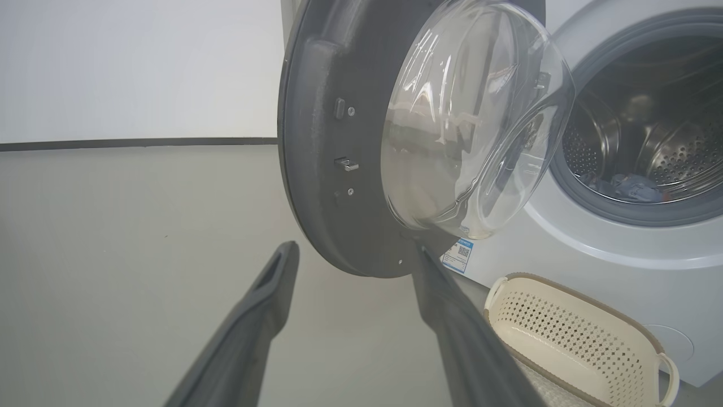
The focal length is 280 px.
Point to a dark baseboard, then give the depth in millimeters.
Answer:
(136, 143), 1409 millimeters

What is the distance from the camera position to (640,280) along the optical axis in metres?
0.476

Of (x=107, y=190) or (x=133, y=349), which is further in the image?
(x=107, y=190)

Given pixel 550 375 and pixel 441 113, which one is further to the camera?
pixel 550 375

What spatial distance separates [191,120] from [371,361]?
1.420 meters

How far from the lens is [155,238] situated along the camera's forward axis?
0.843 meters

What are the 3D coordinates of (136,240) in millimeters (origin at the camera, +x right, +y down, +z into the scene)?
(-691, 131, 828)

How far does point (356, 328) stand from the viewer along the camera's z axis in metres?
0.608

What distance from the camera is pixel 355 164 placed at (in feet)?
0.791

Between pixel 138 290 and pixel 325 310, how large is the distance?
1.558 ft

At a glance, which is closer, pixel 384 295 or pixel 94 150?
pixel 384 295

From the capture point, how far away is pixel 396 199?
1.007 feet

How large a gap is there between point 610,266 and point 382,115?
0.556 metres

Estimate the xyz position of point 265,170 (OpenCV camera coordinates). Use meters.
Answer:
(-0.433, -0.122, 1.253)

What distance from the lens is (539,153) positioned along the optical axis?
1.177ft

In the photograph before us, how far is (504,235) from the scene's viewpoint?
0.607 metres

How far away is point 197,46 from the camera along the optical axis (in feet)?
4.057

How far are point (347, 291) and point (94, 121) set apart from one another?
5.171 feet
